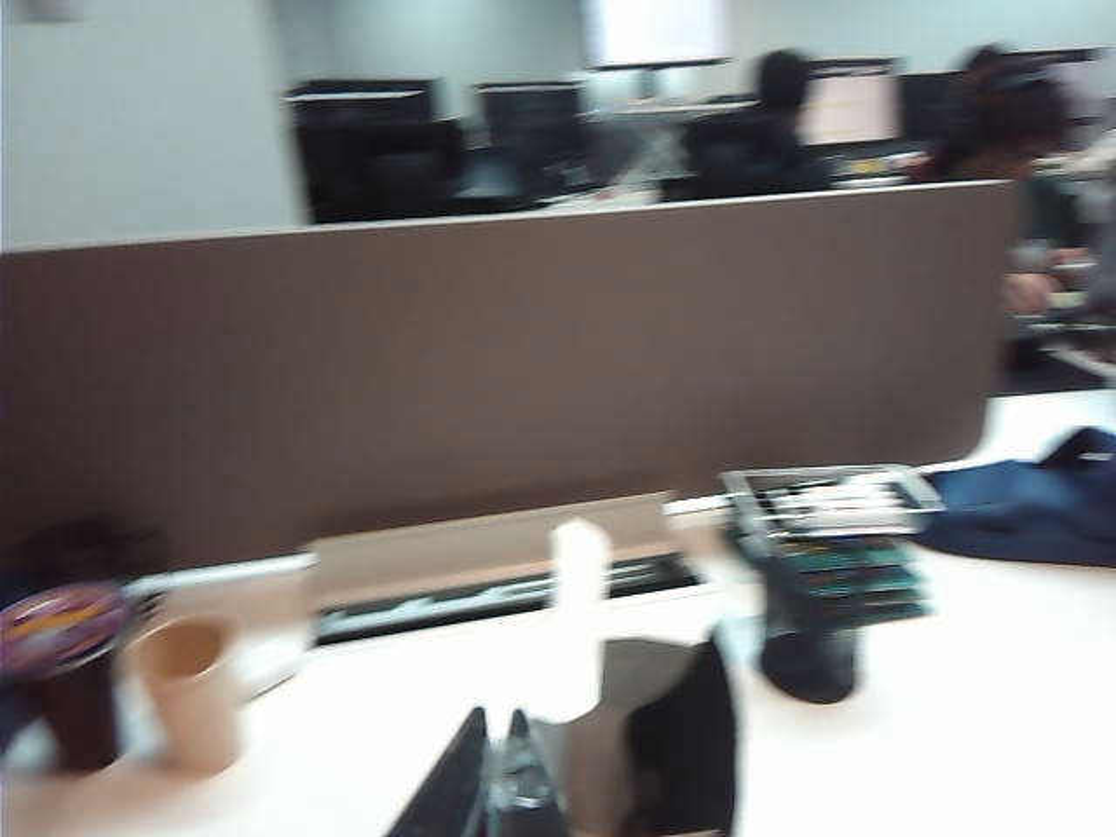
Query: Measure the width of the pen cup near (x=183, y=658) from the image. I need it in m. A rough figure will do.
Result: It measures about 0.06 m.
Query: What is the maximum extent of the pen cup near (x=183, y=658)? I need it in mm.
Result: 104 mm.
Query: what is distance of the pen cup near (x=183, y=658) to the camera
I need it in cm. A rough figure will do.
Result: 58 cm from the camera.
